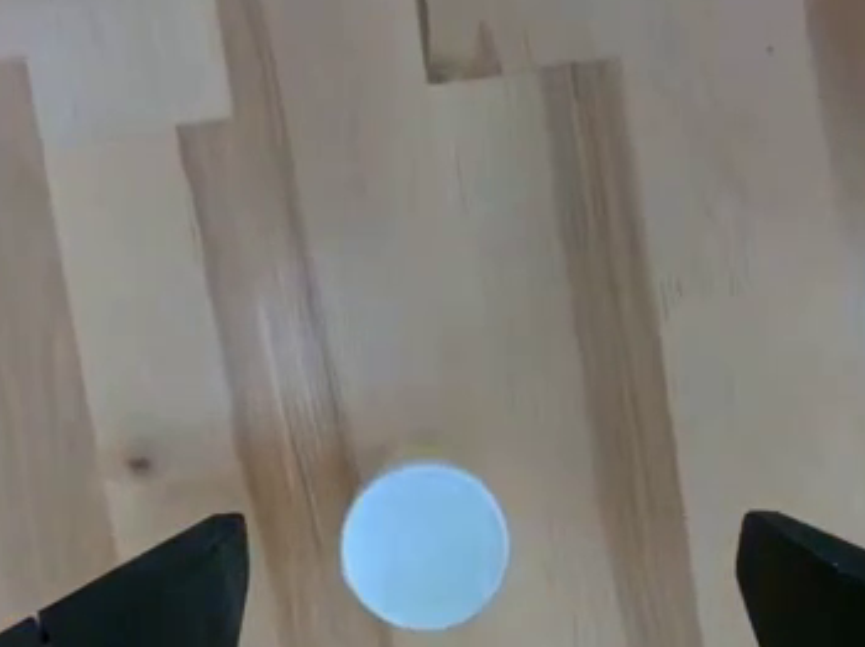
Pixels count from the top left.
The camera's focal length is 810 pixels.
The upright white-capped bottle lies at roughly 12 centimeters from the camera.
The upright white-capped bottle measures 3 centimeters across.
